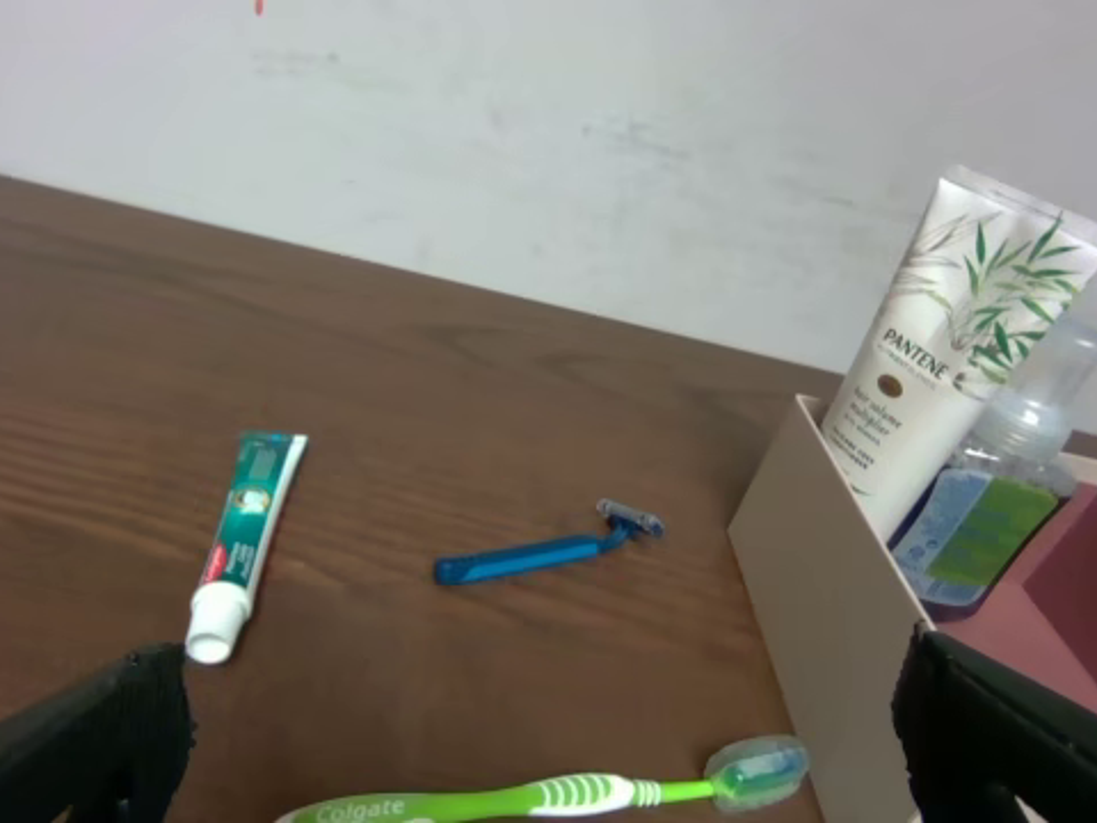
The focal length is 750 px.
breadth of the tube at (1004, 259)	5.6 cm
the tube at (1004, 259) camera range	27.6 cm
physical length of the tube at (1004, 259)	12.5 cm
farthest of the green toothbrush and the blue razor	The blue razor
